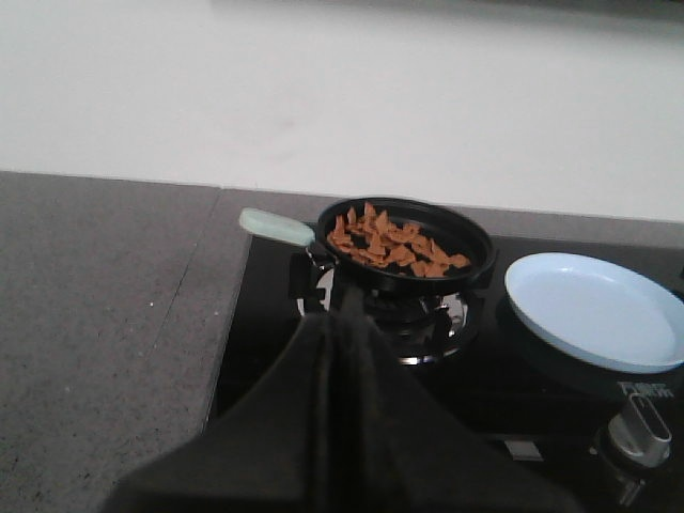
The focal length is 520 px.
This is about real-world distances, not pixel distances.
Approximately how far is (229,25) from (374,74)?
19.1 centimetres

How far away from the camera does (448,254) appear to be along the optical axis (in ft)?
1.665

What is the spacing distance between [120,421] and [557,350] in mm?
381

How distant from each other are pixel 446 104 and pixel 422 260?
306mm

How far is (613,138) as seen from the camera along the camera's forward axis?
0.743 m

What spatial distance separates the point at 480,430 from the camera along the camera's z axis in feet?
1.320

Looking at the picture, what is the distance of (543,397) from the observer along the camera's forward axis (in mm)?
440

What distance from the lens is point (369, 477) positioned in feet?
0.225

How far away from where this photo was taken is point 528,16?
657mm

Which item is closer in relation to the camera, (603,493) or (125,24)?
(603,493)

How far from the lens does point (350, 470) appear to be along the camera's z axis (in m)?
0.079

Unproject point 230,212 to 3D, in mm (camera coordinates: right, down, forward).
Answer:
(-148, -27, 687)

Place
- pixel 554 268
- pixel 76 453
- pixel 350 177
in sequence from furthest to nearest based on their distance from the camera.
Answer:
pixel 350 177 > pixel 554 268 > pixel 76 453

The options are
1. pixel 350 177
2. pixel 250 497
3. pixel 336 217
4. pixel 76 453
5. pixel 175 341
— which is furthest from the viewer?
pixel 350 177

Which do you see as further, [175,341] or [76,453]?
[175,341]

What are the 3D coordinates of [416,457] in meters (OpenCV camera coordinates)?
(0.009, 0.027, 0.064)

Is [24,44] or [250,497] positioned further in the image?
[24,44]

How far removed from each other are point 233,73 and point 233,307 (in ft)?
1.065

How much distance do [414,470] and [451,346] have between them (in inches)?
16.90

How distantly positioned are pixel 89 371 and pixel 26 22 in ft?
1.497

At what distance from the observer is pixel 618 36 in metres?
0.672

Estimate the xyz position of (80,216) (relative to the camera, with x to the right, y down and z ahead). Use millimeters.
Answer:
(-316, -20, 636)

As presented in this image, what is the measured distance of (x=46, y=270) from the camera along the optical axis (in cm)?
53.2
